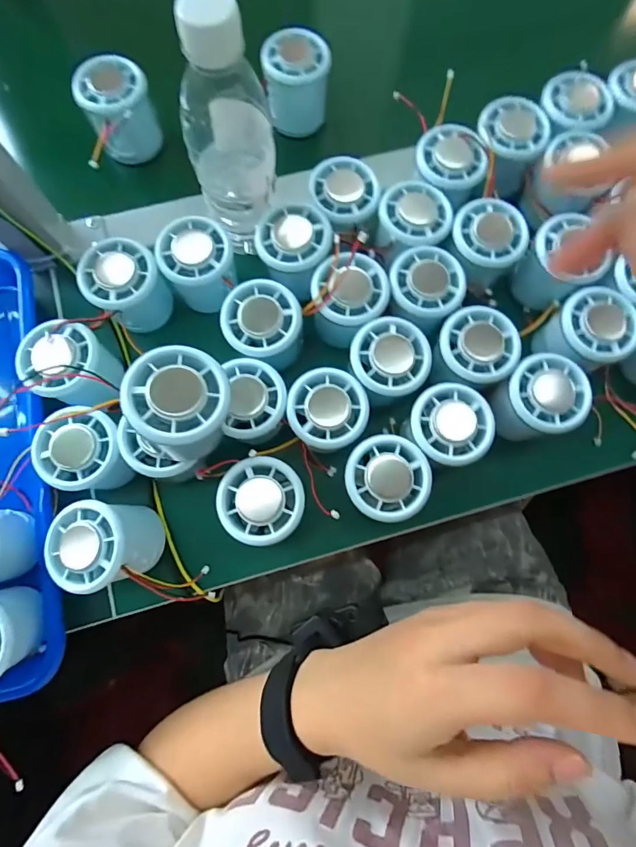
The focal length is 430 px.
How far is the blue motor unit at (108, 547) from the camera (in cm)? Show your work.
Edges: (44, 547), (165, 547)
Actual span: about 8.2 cm
Span in the image = 165 - 44 = 121 px
Distance = focal length * actual span / span in the image = 430 * 8.2 / 121 = 29.1 cm
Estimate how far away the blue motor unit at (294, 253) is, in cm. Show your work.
Edges: (301, 204), (301, 302)
Actual span: about 7.9 cm
Span in the image = 302 - 204 = 98 px
Distance = focal length * actual span / span in the image = 430 * 7.9 / 98 = 34.7 cm
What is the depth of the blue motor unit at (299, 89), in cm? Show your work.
Edges: (288, 27), (309, 136)
Actual span: about 10.2 cm
Span in the image = sqrt((309 - 288)^2 + (136 - 27)^2) = 111 px
Distance = focal length * actual span / span in the image = 430 * 10.2 / 111 = 39.5 cm
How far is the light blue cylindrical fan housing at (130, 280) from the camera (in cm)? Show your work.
Edges: (84, 252), (172, 313)
Actual span: about 8.6 cm
Span in the image = sqrt((172 - 84)^2 + (313 - 252)^2) = 107 px
Distance = focal length * actual span / span in the image = 430 * 8.6 / 107 = 34.6 cm
